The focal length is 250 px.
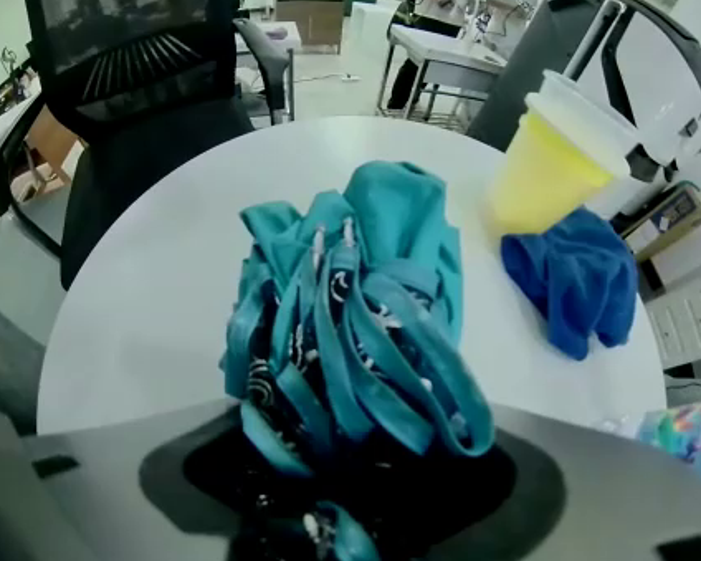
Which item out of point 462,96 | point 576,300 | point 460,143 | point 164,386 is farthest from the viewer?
point 462,96

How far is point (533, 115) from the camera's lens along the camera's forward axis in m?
0.100

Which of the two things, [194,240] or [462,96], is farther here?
[462,96]

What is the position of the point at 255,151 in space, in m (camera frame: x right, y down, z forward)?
(-0.075, -0.102, 0.175)

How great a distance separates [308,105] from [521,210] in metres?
2.131

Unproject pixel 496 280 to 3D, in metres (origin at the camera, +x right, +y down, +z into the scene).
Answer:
(0.094, 0.001, 0.147)

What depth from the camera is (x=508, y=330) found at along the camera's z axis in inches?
5.20

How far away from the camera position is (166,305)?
0.110 metres

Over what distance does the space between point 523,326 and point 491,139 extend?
1.122m

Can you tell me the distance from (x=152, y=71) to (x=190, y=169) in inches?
22.89

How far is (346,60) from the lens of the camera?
226.6cm

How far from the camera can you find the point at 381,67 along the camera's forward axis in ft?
7.419

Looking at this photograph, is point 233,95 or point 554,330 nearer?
point 554,330

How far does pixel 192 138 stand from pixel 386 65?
57.36 inches

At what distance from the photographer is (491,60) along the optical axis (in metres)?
0.970

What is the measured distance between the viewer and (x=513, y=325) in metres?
0.134

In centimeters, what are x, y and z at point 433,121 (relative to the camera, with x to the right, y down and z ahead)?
(61.8, -115.7, 158.4)

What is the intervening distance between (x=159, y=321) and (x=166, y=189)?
0.103 meters

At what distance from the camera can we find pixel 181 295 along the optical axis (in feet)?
0.372

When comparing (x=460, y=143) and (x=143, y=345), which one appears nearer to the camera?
(x=143, y=345)

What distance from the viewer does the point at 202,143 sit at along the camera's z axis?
447 millimetres

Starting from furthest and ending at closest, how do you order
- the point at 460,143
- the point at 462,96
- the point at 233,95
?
the point at 462,96
the point at 233,95
the point at 460,143

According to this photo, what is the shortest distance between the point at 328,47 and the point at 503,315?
3497 mm
